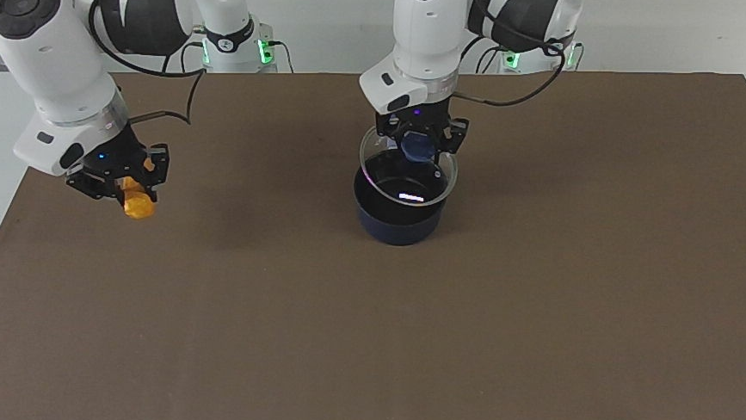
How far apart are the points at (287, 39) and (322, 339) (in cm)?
134.6
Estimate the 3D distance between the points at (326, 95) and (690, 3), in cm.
144.4
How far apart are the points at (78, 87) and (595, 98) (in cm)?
103.4
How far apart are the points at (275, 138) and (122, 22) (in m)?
0.544
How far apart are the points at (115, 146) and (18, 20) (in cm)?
19.2
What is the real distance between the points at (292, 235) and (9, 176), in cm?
59.2
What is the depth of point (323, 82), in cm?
122.6
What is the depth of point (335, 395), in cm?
82.1
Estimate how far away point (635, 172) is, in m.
1.080
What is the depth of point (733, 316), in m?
0.906
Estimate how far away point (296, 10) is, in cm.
186.1
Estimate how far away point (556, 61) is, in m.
1.359
